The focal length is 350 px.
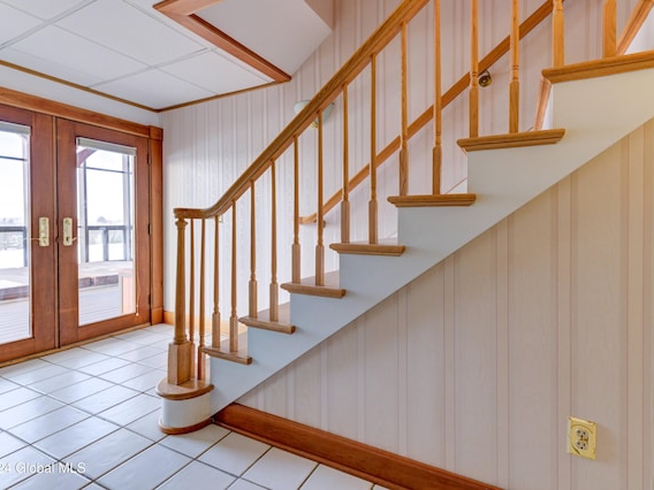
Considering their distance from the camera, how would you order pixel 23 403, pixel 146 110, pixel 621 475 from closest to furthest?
pixel 621 475
pixel 23 403
pixel 146 110

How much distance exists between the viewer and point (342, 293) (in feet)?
5.06

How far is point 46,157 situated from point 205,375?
2497 mm

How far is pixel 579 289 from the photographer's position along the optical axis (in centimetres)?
118

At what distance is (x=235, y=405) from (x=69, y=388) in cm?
137

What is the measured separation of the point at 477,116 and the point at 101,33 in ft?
8.54

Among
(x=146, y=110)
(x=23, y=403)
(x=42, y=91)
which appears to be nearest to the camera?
(x=23, y=403)

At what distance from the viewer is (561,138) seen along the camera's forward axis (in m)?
1.14

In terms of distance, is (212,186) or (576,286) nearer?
(576,286)

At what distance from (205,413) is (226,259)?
5.91 feet

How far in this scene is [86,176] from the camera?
346cm

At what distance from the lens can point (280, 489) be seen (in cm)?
151

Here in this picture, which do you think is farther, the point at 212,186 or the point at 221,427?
the point at 212,186

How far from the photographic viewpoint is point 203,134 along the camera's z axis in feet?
12.0

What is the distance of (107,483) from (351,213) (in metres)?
2.09

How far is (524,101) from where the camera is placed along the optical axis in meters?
2.12

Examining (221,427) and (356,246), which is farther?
(221,427)

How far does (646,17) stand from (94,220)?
412 cm

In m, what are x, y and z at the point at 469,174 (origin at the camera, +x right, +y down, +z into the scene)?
(0.53, -0.26, 1.29)

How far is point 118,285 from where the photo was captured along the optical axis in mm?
3806

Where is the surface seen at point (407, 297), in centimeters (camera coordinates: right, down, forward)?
(34, 22, 147)

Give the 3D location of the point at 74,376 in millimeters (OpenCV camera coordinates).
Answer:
(-1865, 975, 2677)

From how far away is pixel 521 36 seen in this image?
6.86ft
